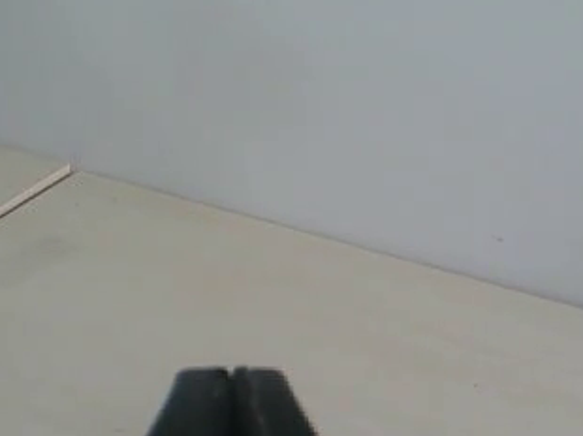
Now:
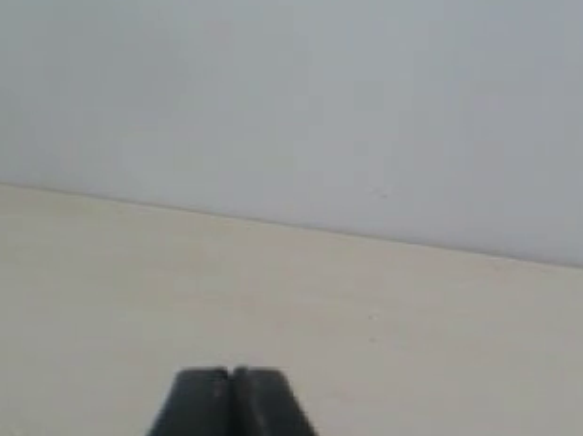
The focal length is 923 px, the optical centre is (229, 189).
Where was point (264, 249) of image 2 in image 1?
[369, 278]
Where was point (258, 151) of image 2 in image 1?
[375, 179]
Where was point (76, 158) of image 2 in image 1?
[192, 165]
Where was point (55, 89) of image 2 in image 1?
[181, 95]
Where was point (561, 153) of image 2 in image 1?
out of view
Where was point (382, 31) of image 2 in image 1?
[521, 73]
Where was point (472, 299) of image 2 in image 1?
out of view
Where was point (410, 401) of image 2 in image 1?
out of view
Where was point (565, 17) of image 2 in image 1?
out of view
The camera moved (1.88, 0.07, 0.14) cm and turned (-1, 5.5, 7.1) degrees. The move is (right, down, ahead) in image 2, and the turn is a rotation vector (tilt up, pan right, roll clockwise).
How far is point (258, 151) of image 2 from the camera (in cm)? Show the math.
Same point in image 1: (375, 179)
Lens distortion: small
With the camera's turn undone = (375, 179) rotated by (1, -5.5, -7.1) degrees = (282, 151)
Shift in x = 282 − 258 = 24 px
Pixels from centre = 282 − 229 = 53 px
Depth = (focal length × move right − pixels from centre × move ahead) ÷ shift = (923 × 1.88 − 53 × 0.14) ÷ 24 = (1735.24 − 7.42) ÷ 24 = 1727.82 ÷ 24 = 72.0 cm
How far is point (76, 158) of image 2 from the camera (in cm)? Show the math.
Same point in image 1: (192, 165)
Lens distortion: small
With the camera's turn undone = (192, 165) rotated by (1, -5.5, -7.1) degrees = (99, 159)
Shift in x = 99 − 76 = 23 px
Pixels from centre = 99 − 229 = -130 px
Depth = (focal length × move right − pixels from centre × move ahead) ÷ shift = (923 × 1.88 − (-130) × 0.14) ÷ 23 = (1735.24 − (-18.2)) ÷ 23 = 1753.44 ÷ 23 = 76.2 cm
